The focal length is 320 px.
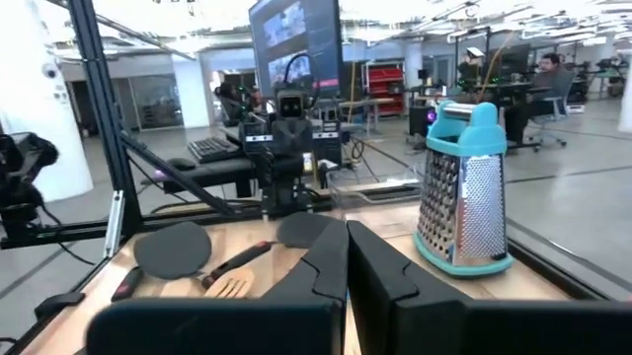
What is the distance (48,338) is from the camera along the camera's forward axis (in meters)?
0.42

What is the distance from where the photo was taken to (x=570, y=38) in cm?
512.0

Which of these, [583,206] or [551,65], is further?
[551,65]

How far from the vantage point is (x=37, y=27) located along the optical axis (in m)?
3.15

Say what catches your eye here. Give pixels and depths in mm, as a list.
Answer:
- grater [464, 187]: 452 mm
- monitor [294, 41]: 1137 mm

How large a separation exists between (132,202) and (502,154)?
2.429 feet

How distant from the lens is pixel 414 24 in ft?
17.08

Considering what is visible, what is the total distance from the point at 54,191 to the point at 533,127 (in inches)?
263.01

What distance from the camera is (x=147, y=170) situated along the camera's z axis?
796 millimetres

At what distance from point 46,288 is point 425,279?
2841 mm

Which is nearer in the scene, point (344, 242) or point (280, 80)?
point (344, 242)

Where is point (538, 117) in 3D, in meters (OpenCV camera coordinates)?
(3.260, -0.902, 4.692)

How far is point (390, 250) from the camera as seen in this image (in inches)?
3.06

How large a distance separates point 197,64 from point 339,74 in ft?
15.32

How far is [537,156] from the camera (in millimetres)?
4401

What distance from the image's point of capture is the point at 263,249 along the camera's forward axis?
555 millimetres

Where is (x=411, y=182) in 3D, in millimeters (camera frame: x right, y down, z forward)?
(266, 11, 908)
